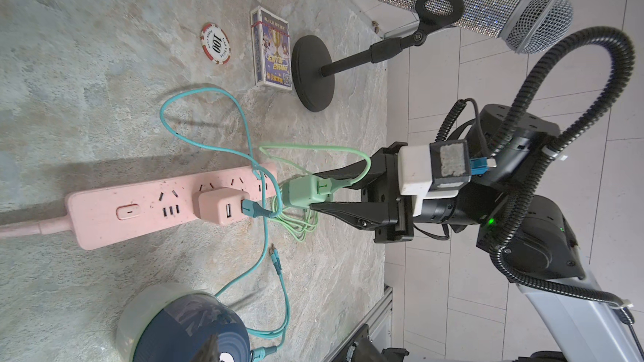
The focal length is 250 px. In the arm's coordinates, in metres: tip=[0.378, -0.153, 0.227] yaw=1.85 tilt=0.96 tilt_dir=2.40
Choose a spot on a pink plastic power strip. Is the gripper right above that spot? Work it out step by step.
Pink plastic power strip: pixel (112, 214)
Spot straight below the gripper: (113, 260)
Gap right in the image ≈ -0.007 m
Gap up in the image ≈ 0.041 m
Image right, in the arm's axes = (cos(yaw), sin(yaw)) = (cos(1.85), sin(1.85)) = (-0.276, 0.961)
Image up, in the arm's axes = (-sin(yaw), cos(yaw)) = (-0.961, -0.276)
Move = gap right * image right + gap up * image up = -0.007 * (-0.276, 0.961) + 0.041 * (-0.961, -0.276) = (-0.037, -0.018) m
Goal = tip + move = (0.378, -0.153) + (-0.037, -0.018) = (0.341, -0.171) m
Distance to move = sqrt((-0.037)^2 + (-0.018)^2) = 0.041 m
Lined up (within 0.02 m)? 0.041 >= 0.02, so no
